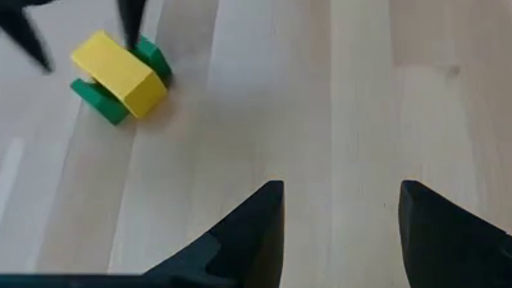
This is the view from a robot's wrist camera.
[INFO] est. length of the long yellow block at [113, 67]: 67 millimeters
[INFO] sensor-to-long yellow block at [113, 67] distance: 287 millimeters
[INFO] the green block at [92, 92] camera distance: 279 millimeters
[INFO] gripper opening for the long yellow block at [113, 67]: 29 millimeters
